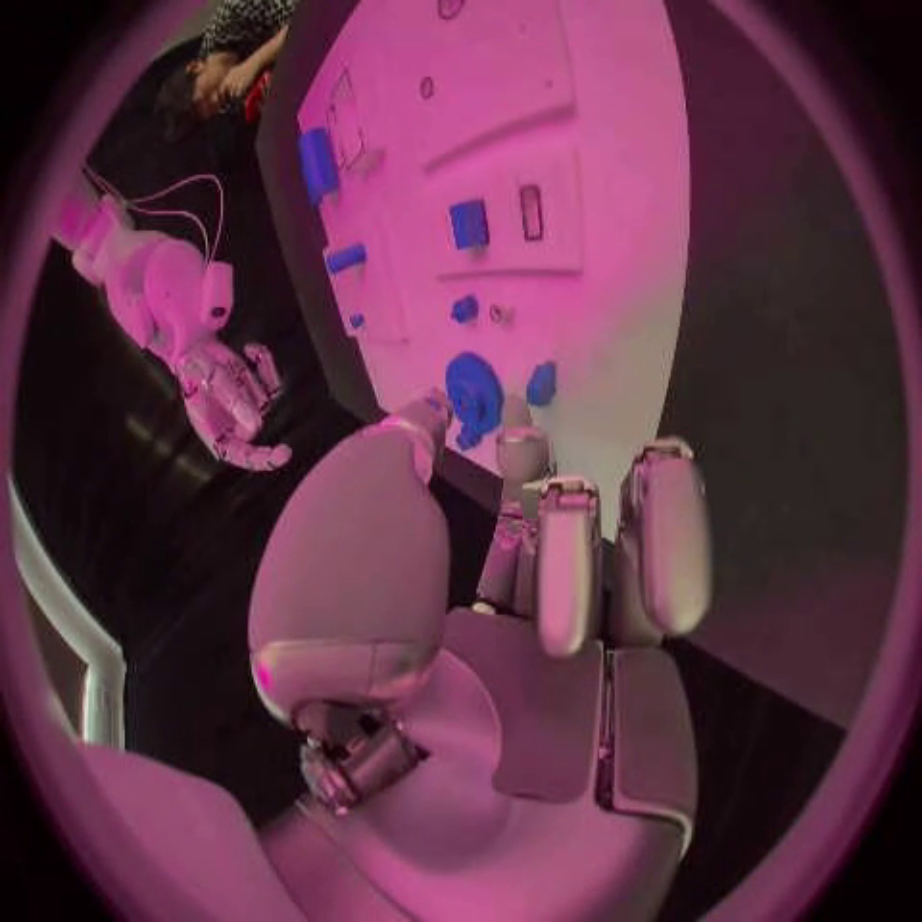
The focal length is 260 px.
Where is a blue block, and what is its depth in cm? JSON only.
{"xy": [469, 219], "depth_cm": 13.0}
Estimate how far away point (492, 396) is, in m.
0.21
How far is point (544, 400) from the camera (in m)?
0.17
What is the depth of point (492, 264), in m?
0.16
